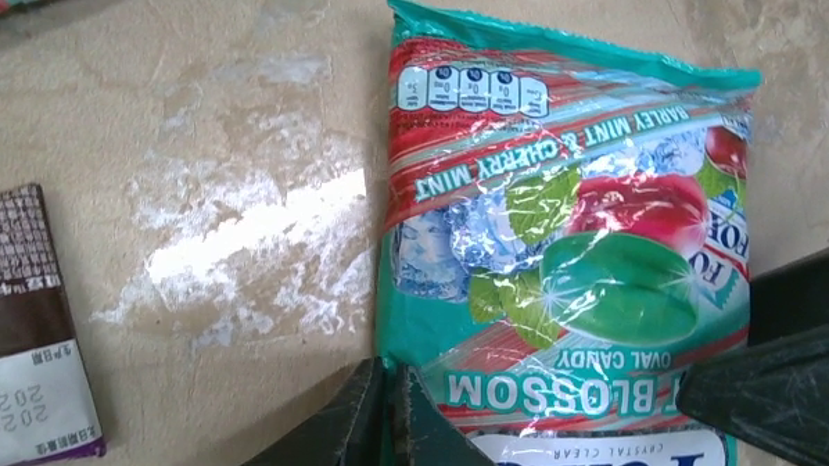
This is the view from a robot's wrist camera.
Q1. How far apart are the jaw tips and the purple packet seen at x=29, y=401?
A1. 8.2 cm.

